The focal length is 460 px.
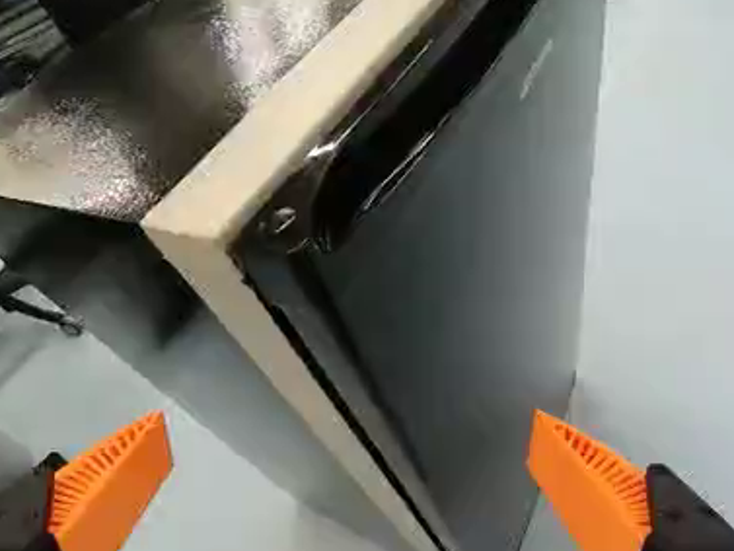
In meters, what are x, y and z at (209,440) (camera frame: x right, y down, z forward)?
(-0.371, 0.390, 1.051)

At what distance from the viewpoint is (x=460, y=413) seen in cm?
32.5

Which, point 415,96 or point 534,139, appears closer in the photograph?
point 415,96

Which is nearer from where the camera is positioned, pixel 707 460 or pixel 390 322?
pixel 390 322

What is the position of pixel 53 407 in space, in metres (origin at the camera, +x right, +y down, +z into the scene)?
(-0.900, 0.380, 1.274)

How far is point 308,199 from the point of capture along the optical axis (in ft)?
0.560

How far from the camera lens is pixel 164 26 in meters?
0.399

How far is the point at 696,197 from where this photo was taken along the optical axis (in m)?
1.158

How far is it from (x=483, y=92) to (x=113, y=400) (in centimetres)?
131.3

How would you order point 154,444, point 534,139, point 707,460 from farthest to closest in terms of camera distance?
1. point 707,460
2. point 534,139
3. point 154,444

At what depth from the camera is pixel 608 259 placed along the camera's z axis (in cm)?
110.1

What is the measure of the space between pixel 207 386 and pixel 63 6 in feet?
13.329

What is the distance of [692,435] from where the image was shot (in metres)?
0.792

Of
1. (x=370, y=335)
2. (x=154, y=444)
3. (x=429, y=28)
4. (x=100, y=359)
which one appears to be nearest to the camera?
(x=154, y=444)

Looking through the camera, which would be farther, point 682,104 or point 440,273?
point 682,104

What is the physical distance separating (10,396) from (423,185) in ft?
5.450

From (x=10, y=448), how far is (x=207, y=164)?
1298mm

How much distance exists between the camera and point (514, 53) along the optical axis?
27.1cm

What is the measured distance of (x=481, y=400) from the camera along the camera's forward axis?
36.6 cm

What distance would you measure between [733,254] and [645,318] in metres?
0.255

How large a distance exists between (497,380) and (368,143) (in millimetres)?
270

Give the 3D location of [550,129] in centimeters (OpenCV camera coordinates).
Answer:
(14.0, -11.1, 37.1)

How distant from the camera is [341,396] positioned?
0.239 meters
